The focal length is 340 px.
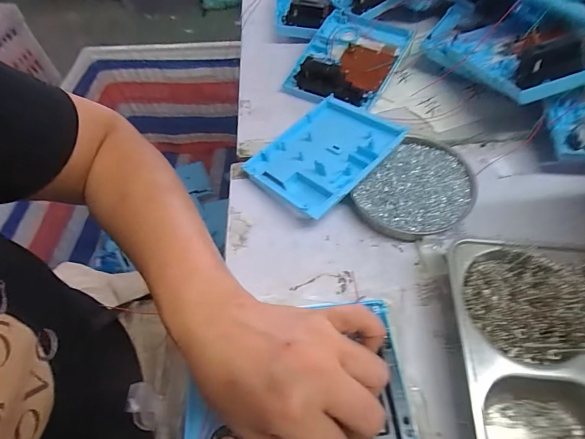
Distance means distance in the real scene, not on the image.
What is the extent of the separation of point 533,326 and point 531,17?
377 millimetres

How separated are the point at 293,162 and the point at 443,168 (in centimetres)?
17.5

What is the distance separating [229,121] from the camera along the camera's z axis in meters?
1.246

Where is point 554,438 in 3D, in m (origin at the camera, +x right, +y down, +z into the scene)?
(0.201, 0.168, 0.261)

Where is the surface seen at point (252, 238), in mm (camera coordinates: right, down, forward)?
(-44, 21, 380)

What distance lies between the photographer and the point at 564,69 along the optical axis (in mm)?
345

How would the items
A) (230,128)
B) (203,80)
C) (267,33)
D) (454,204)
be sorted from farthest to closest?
(230,128) > (203,80) > (267,33) > (454,204)

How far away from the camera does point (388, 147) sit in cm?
37.9

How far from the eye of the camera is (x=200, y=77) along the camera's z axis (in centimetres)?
111.4

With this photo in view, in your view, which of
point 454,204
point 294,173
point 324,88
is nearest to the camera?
point 454,204

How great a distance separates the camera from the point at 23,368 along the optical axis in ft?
0.653

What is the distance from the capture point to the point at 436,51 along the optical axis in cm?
47.4

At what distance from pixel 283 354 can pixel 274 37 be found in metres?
0.531

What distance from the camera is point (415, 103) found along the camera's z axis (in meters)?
0.469

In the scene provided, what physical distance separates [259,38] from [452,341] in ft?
1.760

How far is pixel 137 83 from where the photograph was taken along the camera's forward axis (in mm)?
1122

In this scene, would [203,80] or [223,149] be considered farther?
[223,149]

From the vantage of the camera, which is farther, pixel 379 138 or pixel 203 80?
pixel 203 80

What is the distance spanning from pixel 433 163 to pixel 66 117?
36.5 cm

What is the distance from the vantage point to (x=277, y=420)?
0.585ft

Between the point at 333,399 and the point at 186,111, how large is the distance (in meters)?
1.191

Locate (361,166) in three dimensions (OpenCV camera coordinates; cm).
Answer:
(7.7, -5.9, 38.0)

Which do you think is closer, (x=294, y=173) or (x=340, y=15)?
(x=294, y=173)
